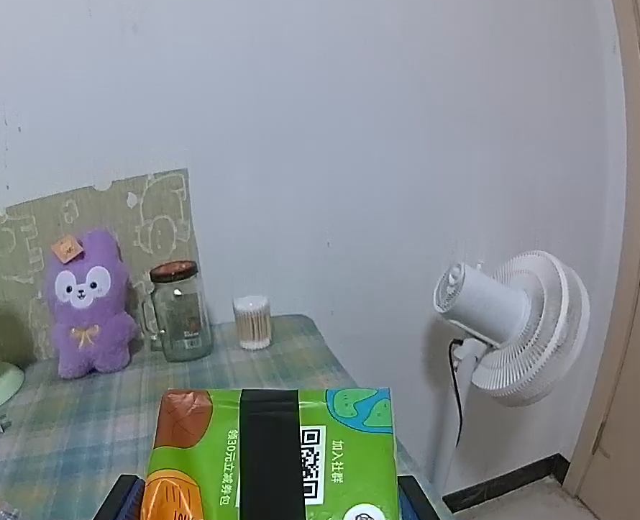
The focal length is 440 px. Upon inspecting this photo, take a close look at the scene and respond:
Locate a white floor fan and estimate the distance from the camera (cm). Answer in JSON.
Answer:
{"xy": [515, 328], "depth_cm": 71.6}

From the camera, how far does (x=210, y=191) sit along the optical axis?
0.717 metres

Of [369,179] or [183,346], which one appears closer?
[183,346]

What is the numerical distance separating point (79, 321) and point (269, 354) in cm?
29.4

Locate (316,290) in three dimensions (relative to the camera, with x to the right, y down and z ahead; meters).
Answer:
(-0.007, 0.055, 0.815)

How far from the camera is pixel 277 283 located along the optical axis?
2.585 feet

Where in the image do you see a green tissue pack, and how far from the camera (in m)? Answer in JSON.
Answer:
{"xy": [275, 475], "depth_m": 0.105}

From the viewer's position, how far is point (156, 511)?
3.73 inches

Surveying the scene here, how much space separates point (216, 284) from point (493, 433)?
0.858 m

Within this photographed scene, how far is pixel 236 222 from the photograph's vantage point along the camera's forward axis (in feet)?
2.434

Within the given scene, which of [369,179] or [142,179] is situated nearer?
[142,179]

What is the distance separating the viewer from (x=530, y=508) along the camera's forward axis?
1.127 meters

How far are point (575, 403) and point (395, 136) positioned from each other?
38.26 inches

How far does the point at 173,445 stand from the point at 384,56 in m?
0.791

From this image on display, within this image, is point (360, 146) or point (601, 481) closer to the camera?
point (360, 146)

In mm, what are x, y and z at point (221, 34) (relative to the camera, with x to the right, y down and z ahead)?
(-147, -385, 661)

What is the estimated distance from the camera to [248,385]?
55.8 cm

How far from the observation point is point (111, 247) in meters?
0.656

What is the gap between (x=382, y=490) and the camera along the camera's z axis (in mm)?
98
